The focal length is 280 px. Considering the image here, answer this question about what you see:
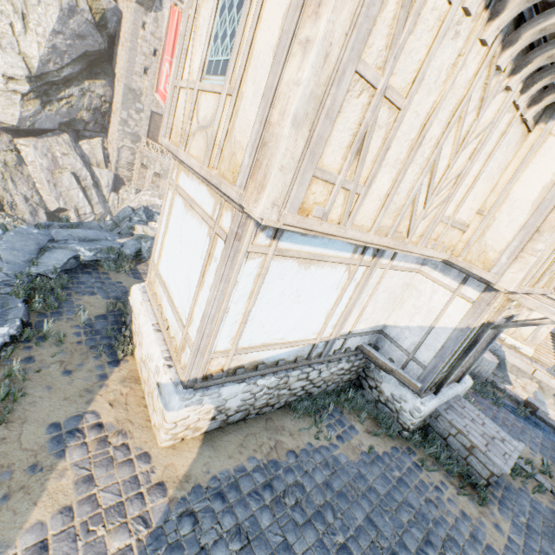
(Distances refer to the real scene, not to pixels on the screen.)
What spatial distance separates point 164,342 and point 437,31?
5.51 meters

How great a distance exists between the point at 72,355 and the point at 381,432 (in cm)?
658

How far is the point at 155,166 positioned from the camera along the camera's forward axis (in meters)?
29.4

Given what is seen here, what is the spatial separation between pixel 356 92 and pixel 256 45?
1203 millimetres

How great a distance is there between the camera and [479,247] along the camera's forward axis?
16.8 ft

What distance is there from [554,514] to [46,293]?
1228 cm

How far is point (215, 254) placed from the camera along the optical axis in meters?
3.75

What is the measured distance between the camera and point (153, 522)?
3551mm

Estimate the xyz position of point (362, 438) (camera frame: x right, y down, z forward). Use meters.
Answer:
(1.83, 3.48, 6.00)

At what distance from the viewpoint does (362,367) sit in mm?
7223

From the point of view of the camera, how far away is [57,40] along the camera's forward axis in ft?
73.4

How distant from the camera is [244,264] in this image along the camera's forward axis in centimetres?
361

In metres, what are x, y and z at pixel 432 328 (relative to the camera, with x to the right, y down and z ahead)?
(3.45, 1.13, 6.18)

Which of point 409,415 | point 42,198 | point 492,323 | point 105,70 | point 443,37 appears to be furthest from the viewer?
point 105,70

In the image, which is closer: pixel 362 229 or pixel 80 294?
pixel 362 229

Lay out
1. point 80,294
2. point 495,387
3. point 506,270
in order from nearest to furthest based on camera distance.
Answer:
point 506,270 → point 80,294 → point 495,387

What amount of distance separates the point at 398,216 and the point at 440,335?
11.8 ft

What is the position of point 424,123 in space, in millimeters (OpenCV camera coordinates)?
(1691, -1771, 3193)

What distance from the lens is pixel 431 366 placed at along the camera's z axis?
6160 mm

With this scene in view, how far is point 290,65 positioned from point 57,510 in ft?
17.9

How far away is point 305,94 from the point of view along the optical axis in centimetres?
231

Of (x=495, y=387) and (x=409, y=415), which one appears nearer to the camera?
(x=409, y=415)

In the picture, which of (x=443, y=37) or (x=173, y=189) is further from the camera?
(x=173, y=189)
